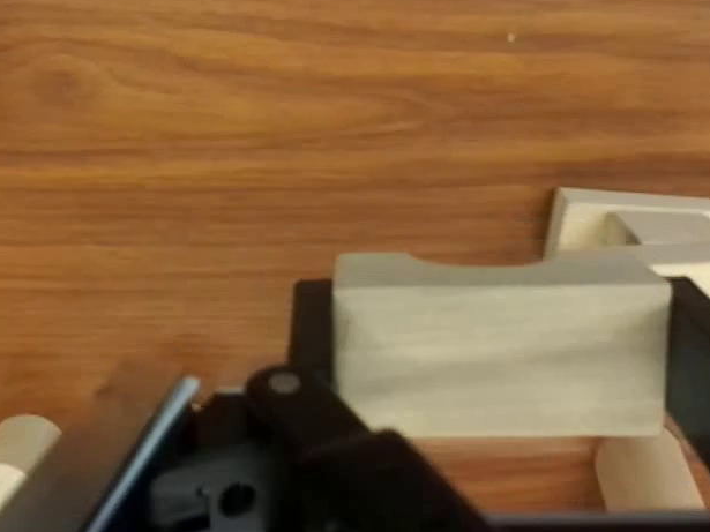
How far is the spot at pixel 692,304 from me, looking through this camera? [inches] 5.9 in
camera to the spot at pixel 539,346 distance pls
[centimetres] 15.4 cm
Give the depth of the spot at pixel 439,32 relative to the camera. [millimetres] 261 mm
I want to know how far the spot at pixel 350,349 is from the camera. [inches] 6.1 in
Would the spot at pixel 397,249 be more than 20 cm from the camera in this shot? yes
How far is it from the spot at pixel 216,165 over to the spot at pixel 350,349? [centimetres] 14.2 cm
